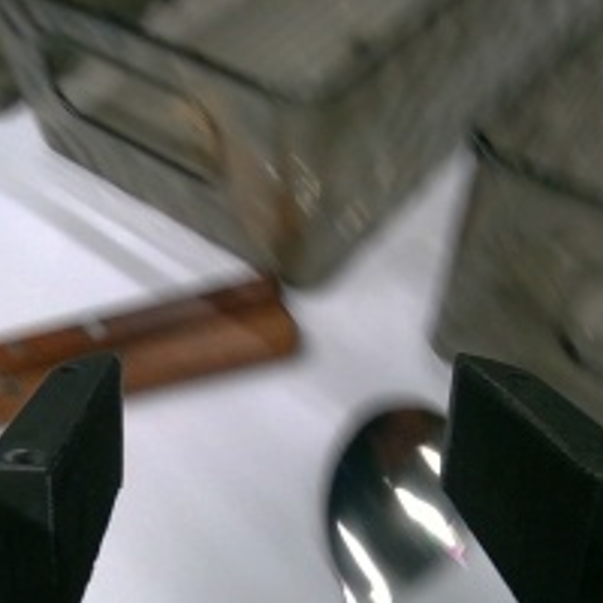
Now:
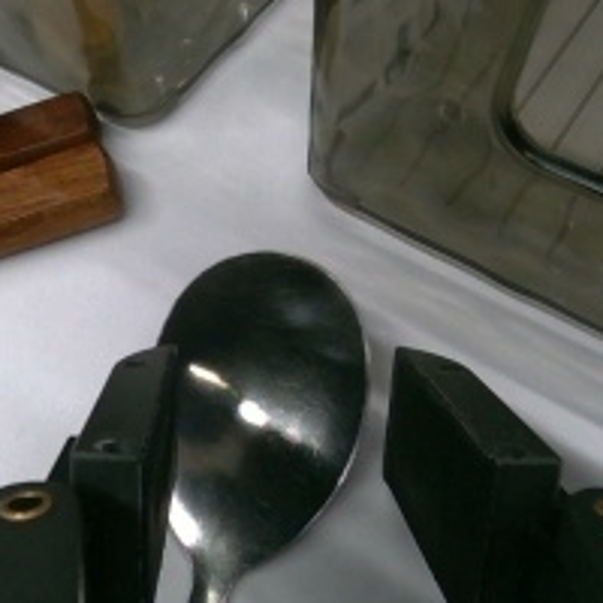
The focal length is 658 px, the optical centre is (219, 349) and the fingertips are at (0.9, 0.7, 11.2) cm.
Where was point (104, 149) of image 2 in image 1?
[284, 308]
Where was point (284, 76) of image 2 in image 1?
[409, 265]
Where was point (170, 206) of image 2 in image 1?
[330, 353]
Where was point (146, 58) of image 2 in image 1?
[319, 251]
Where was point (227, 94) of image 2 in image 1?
[368, 274]
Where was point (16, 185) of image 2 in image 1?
[229, 330]
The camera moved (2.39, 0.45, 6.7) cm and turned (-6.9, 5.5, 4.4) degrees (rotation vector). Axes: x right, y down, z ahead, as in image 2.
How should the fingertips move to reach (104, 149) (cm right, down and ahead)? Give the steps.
Match in image 1: (284, 308)
Lens distortion: small
Without the rotation = (284, 308) rotated by (6.9, -5.5, -4.4) degrees = (215, 225)
Disparity in x = 215 - 104 = 111 px
Pixels from centre = 215 - 219 = -4 px
Depth = (focal length * move right - pixels from centre * move ahead) / disparity = (658 * 2.39 - (-4) * 6.7) / 111 = (1572.62 - (-26.8)) / 111 = 1599.42 / 111 = 14.4 cm
Right of the camera = (x - centre x) * depth / focal length = (104 - 219) * 14.4 / 658 = -2.5 cm
Down from the camera = (y - centre y) * depth / focal length = (149 - 349) * 14.4 / 658 = -4.4 cm
From the fingertips = (right, down, depth) - fingertips = (-2.5, -4.4, 14.4) - (0.9, 0.7, 11.2) = (-3.4, -5.1, 3.2) cm
Between the fingers? no
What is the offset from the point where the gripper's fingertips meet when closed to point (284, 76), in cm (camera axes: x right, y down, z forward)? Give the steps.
Match in image 1: (409, 265)
Lens distortion: small
Without the rotation = (409, 265) rotated by (6.9, -5.5, -4.4) degrees = (336, 174)
Disparity in y = 174 - 76 = 98 px
Pixels from centre = 174 - 349 = -175 px
Depth = (focal length * move down - pixels from centre * move ahead) / disparity = (658 * 0.45 - (-175) * 6.7) / 98 = (296.1 - (-1172.5)) / 98 = 1468.6 / 98 = 15.0 cm
Right of the camera = (x - centre x) * depth / focal length = (284 - 219) * 15.0 / 658 = 1.5 cm
Down from the camera = (y - centre y) * depth / focal length = (76 - 349) * 15.0 / 658 = -6.2 cm
From the fingertips = (right, down, depth) - fingertips = (1.5, -6.2, 15.0) - (0.9, 0.7, 11.2) = (0.6, -6.9, 3.8) cm
Between the fingers? no
